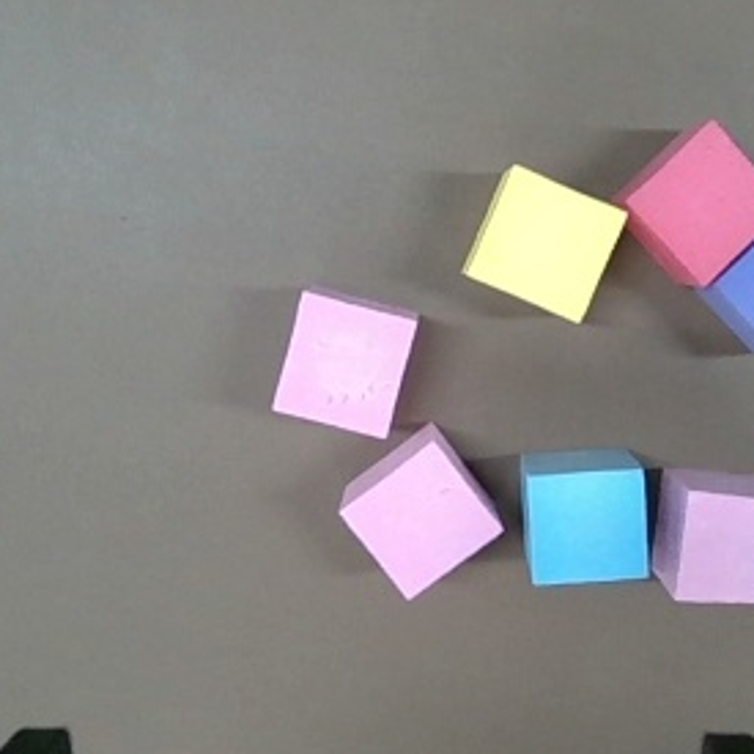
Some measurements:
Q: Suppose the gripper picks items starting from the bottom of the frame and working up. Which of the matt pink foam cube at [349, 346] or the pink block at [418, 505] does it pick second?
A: the matt pink foam cube
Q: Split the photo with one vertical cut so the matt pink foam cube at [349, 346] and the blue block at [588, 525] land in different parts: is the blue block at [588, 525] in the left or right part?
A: right
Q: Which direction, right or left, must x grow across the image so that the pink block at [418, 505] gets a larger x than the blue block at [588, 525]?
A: left
